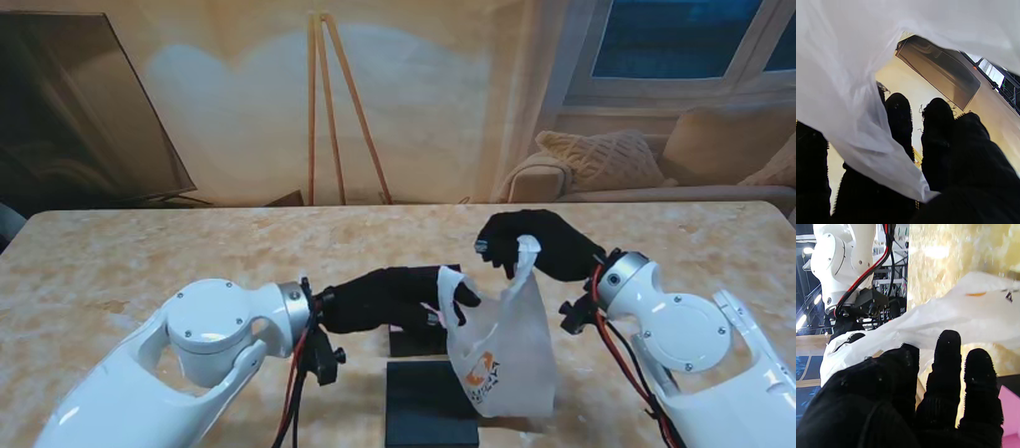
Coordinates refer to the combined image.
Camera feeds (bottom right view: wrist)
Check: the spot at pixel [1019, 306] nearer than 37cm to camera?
yes
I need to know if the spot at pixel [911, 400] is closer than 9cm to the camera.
no
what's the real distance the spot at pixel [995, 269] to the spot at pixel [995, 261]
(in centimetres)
roughly 1.3cm
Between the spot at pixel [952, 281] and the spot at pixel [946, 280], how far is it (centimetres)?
roughly 3.5cm
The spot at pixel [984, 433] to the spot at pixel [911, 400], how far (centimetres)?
roughly 4.5cm
